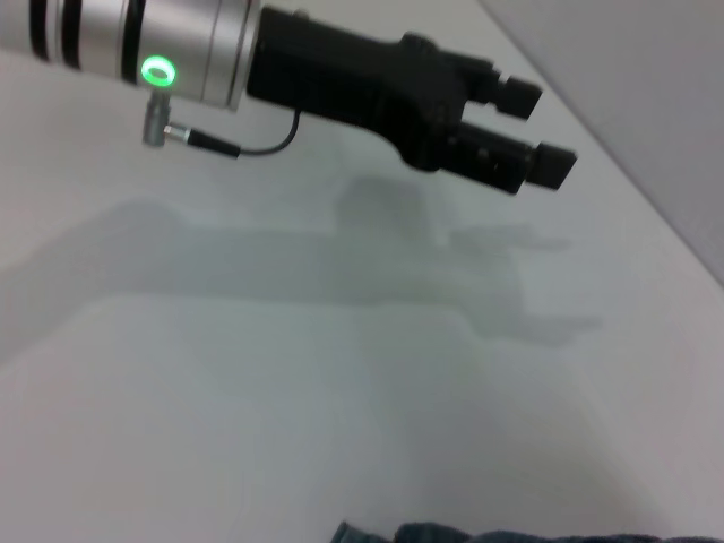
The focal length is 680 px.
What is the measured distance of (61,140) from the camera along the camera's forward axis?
494mm

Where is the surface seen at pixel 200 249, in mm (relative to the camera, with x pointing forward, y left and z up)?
(439, 108, 15)

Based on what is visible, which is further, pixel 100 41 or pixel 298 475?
pixel 298 475

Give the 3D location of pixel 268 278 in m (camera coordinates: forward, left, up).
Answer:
(0.427, 0.063, -0.004)

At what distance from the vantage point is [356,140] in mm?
516

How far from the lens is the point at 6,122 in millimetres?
502

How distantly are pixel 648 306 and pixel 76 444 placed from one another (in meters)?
0.34

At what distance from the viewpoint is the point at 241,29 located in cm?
25.5

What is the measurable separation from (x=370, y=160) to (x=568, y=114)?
17.0 cm

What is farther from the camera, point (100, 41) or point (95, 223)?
point (95, 223)

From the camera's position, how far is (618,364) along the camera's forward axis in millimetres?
404

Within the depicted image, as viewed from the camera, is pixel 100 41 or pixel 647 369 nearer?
pixel 100 41

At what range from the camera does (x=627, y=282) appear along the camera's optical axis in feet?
1.46

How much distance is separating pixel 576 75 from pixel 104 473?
440 millimetres

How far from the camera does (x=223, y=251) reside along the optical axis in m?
0.44

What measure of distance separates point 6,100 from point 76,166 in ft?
0.32

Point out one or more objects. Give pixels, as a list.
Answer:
- shorts [509, 537]

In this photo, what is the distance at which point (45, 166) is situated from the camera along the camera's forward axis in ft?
1.56
